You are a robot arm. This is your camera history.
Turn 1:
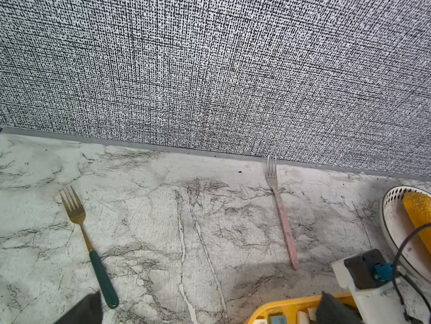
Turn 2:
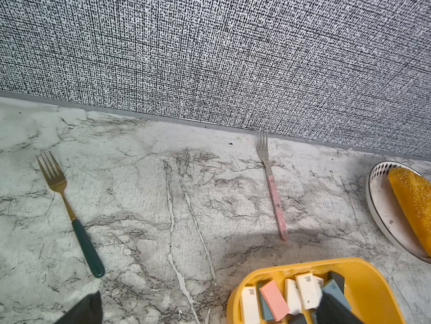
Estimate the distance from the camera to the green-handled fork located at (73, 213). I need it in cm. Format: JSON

{"estimate_cm": 29.6}

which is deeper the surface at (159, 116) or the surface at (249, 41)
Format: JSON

{"estimate": "surface at (159, 116)"}

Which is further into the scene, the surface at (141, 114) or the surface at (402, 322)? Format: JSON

{"estimate": "surface at (141, 114)"}

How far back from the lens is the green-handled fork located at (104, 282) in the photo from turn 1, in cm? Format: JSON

{"estimate_cm": 28.7}

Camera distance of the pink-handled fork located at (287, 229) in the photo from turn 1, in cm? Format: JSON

{"estimate_cm": 40.0}

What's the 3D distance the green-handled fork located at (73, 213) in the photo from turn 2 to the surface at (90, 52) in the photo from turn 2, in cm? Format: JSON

{"estimate_cm": 24.0}

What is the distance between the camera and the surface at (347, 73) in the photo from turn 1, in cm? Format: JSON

{"estimate_cm": 39.2}

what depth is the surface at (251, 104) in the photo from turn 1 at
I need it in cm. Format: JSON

{"estimate_cm": 42.2}

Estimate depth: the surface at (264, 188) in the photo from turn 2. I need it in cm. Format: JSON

{"estimate_cm": 41.4}

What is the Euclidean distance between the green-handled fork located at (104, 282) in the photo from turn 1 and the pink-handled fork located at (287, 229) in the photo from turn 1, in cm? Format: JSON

{"estimate_cm": 30.7}

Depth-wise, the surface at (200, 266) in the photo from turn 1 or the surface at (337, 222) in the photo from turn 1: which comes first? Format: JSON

{"estimate": "surface at (200, 266) in the photo from turn 1"}

